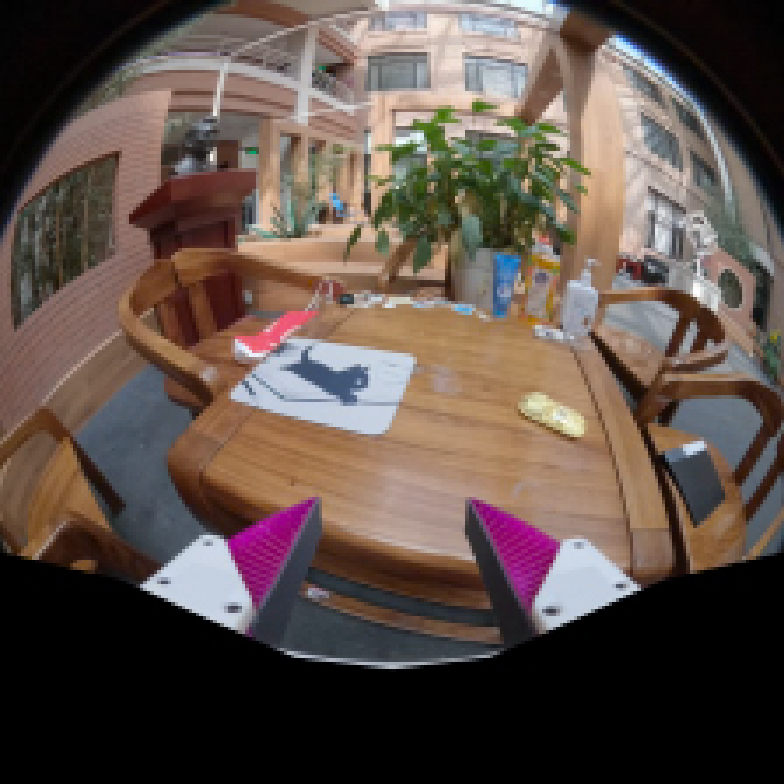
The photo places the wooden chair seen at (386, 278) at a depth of 1073 mm.
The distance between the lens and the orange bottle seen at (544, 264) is 605 mm.
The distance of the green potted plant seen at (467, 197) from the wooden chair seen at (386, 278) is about 434 mm.
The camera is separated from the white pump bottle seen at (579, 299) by 621 mm.
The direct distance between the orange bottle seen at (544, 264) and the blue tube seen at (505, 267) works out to 96 mm.
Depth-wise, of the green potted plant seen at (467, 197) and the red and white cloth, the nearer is the red and white cloth.
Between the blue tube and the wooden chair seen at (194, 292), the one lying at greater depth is the wooden chair.
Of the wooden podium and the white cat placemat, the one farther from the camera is the wooden podium.
